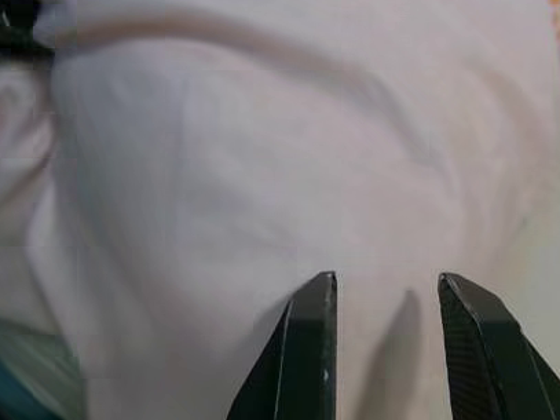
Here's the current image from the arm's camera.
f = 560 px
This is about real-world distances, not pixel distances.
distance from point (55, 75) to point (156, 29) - 0.036 metres
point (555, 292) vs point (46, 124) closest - Point (46, 124)
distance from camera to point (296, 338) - 0.085 metres
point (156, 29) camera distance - 0.137 metres
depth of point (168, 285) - 0.127 metres
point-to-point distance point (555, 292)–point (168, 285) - 0.172 metres
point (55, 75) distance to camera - 0.155 metres
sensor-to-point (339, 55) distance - 0.144 metres
